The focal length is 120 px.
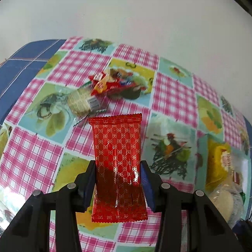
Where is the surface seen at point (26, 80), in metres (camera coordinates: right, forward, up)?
(-0.254, 0.211, 0.125)

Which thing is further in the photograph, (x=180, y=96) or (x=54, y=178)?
(x=180, y=96)

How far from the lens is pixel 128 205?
0.311ft

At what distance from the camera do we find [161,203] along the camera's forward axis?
6.2cm

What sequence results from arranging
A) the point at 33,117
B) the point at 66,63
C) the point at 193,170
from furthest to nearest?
1. the point at 66,63
2. the point at 193,170
3. the point at 33,117

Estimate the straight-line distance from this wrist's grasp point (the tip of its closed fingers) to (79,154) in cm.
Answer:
7.5

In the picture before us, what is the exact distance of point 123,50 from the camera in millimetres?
287

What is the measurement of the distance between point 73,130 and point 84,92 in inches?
2.69

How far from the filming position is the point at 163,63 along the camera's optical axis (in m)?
0.30

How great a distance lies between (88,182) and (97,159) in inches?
1.32

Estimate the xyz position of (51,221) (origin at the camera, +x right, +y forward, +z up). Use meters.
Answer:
(-0.111, 0.110, -0.145)

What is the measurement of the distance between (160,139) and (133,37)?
0.30m

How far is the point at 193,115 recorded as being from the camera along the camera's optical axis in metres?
0.25

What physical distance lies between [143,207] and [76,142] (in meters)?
0.14

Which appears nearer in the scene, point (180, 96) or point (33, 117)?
point (33, 117)

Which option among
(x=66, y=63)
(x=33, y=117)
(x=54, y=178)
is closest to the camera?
(x=54, y=178)

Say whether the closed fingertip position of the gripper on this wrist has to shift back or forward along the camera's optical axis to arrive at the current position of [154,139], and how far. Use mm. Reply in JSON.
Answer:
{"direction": "forward", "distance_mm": 82}

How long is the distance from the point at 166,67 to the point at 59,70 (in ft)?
0.93

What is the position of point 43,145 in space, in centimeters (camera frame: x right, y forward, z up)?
(-13.7, 16.1, -3.0)

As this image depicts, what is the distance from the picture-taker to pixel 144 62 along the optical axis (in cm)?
28.5

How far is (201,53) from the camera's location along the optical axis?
26.5cm

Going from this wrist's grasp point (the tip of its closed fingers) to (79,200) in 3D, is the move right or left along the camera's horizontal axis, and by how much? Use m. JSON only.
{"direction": "left", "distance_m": 0.020}

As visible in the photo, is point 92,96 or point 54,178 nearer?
point 54,178

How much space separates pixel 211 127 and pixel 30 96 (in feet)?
1.46

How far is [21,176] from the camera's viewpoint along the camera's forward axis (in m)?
0.13

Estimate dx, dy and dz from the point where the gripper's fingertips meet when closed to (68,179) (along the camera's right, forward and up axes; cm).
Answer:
(-7.6, 2.2, -3.7)

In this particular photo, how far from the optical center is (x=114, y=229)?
0.420 feet
